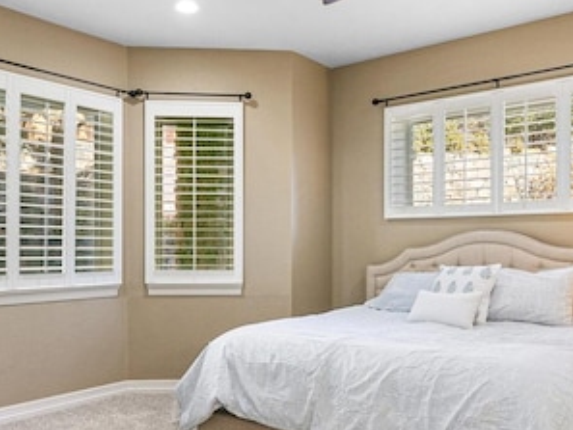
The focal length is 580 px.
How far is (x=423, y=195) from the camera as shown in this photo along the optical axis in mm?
5224

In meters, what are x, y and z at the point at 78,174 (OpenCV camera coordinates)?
(-1.70, -0.32, 4.67)

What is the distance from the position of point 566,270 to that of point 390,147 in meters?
1.95

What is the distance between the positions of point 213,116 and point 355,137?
1.40 m

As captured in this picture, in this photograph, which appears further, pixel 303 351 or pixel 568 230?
pixel 568 230

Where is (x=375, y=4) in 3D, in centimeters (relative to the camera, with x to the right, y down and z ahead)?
(63, -150, 434)

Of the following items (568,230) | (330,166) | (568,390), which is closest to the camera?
(568,390)

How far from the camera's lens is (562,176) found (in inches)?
178

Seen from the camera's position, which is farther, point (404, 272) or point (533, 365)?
point (404, 272)

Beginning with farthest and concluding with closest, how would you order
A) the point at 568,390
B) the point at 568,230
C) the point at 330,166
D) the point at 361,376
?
the point at 330,166 → the point at 568,230 → the point at 361,376 → the point at 568,390

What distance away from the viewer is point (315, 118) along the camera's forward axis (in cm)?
561

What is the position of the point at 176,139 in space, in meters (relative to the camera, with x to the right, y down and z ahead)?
(-0.98, -0.66, 5.17)

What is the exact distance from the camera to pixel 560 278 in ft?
13.1

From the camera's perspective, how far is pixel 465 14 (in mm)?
4539

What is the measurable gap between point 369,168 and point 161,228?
202cm

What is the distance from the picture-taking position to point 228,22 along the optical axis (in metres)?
4.61

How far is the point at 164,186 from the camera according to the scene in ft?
16.8

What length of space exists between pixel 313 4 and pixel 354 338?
2.47 m

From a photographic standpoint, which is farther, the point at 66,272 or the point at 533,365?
the point at 66,272

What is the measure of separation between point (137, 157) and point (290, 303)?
186 centimetres

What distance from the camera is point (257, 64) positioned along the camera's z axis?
5274mm

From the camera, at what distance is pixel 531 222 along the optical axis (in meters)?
4.66

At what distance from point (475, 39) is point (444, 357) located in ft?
10.6
